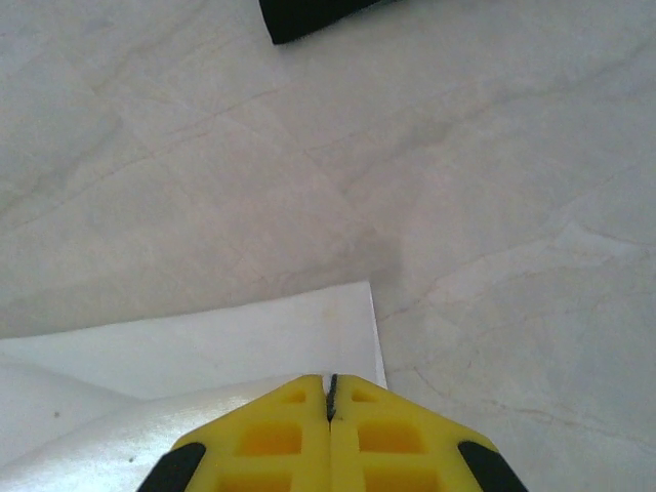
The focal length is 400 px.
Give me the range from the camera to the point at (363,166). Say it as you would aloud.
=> seven inches
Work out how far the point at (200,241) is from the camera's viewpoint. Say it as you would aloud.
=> eight inches
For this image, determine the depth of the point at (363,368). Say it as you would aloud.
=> seven inches
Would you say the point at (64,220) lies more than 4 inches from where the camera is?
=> yes
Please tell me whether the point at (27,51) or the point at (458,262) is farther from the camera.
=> the point at (27,51)
